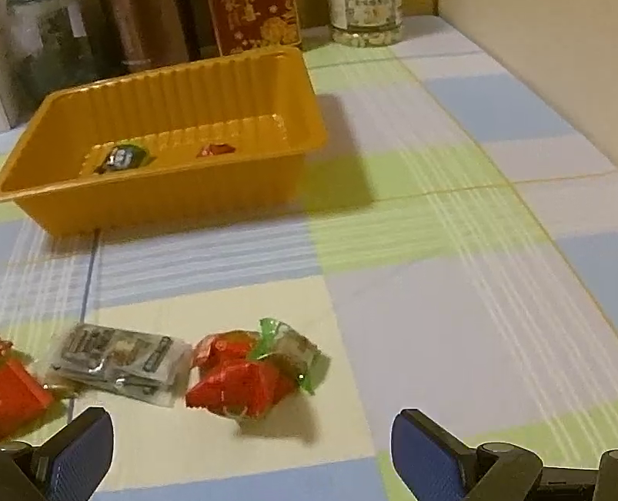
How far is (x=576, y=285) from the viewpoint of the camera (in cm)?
36.4

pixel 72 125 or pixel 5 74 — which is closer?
pixel 72 125

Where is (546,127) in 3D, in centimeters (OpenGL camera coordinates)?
(23.6, 12.3, -52.9)

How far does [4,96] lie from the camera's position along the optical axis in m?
0.62

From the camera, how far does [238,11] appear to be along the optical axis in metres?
0.66

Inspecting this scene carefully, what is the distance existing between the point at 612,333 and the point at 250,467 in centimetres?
23.7

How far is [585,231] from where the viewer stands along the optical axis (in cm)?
40.6

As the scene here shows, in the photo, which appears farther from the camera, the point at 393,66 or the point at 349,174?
the point at 393,66

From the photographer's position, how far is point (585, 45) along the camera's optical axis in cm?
48.0

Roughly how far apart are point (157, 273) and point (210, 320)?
0.07m

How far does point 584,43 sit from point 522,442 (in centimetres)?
38.9

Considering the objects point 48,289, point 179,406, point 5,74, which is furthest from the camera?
point 5,74

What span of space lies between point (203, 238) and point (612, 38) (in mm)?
396

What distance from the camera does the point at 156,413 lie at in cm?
31.5

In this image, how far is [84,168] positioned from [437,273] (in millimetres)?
363

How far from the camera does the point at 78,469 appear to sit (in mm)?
98

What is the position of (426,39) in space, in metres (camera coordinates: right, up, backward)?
(0.160, 0.282, -0.724)

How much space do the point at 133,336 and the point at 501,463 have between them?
285mm

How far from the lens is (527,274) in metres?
0.38

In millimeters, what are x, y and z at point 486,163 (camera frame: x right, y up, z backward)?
(156, 77, -486)

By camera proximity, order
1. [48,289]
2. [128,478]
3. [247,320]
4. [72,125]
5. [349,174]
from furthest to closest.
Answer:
1. [72,125]
2. [349,174]
3. [48,289]
4. [247,320]
5. [128,478]

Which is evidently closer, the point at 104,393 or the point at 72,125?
the point at 104,393

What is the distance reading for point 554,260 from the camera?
15.15 inches
